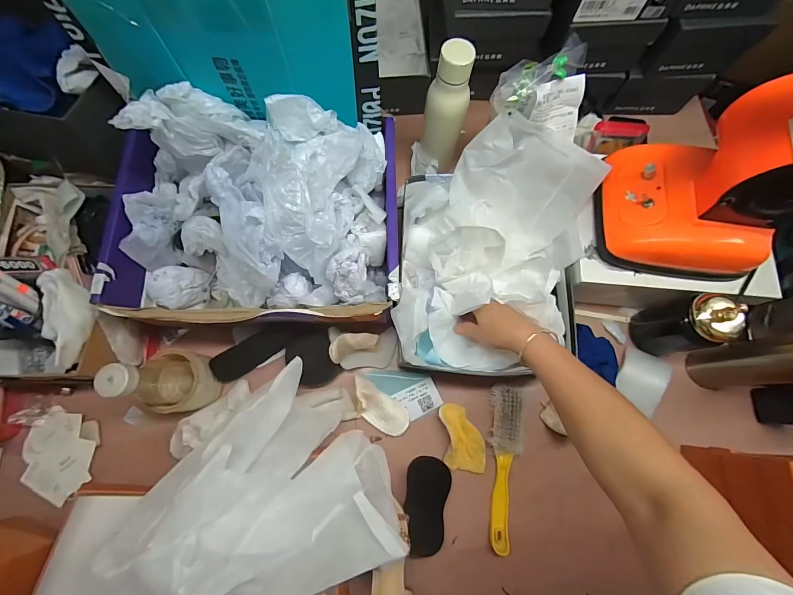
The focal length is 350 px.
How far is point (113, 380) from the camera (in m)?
0.399
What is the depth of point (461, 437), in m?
0.531
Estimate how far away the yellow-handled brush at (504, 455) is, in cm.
53.3
